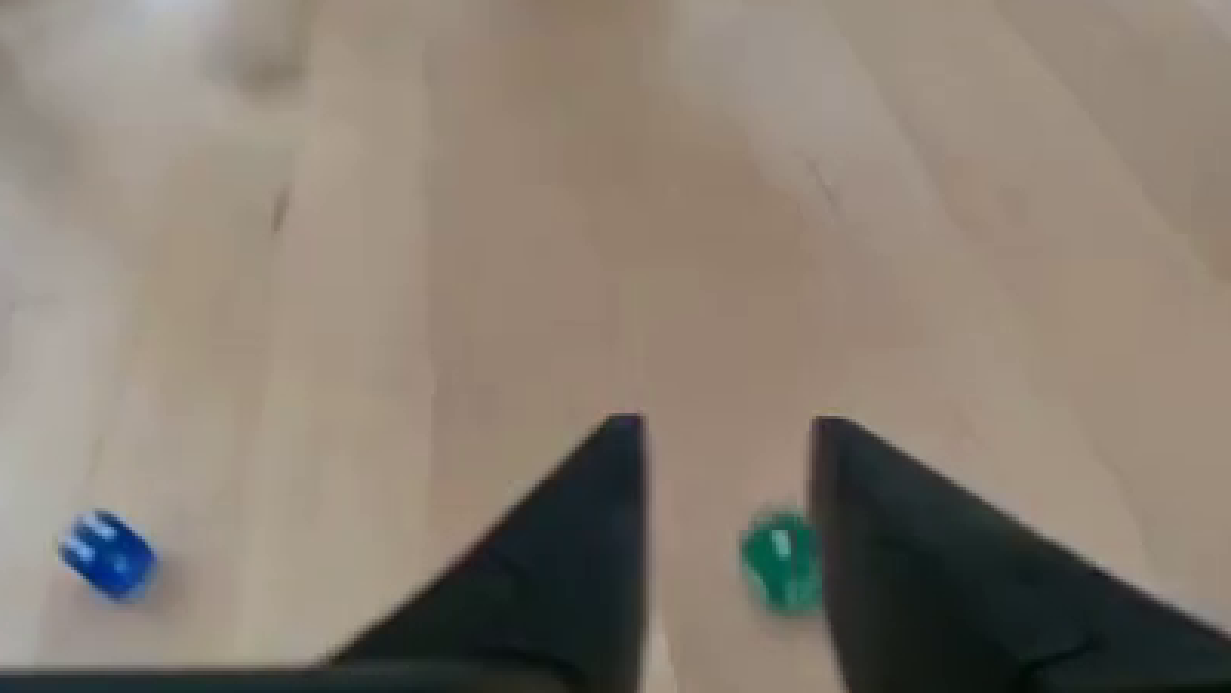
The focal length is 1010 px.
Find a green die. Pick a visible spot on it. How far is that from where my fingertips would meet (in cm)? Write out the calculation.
Where the fingertips would meet: pixel (742, 462), depth ≈ 10.9 cm
Green die: pixel (777, 546), depth ≈ 19.9 cm
Forward = object depth − fingertip depth = 19.9 − 10.9 = 9.0 cm
Right of the fingertips ≈ 1.6 cm
Down from the fingertips ≈ 3.2 cm
Total distance = √(forward² + right² + down²) = √(9.0² + 1.6² + 3.2²) = 9.7 cm
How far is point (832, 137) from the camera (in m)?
0.289
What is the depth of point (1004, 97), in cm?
28.5
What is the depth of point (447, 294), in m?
0.278
